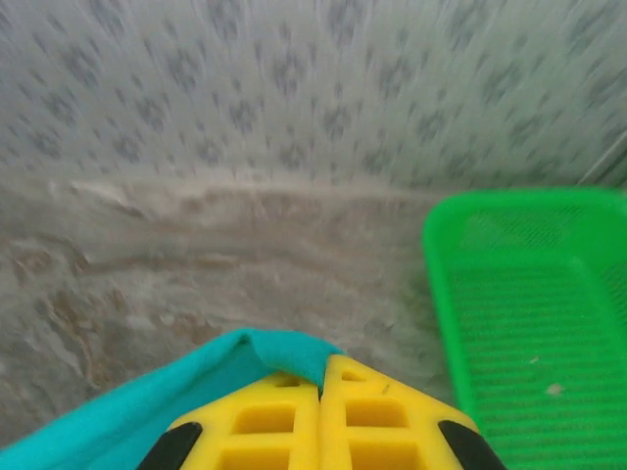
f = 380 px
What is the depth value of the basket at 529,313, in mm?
440 mm
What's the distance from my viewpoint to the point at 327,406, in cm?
6.9 cm
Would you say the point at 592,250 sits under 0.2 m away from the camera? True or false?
False
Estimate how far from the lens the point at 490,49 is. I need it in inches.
15.0 in
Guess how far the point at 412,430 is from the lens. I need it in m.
0.061 m
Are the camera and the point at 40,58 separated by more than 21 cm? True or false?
True
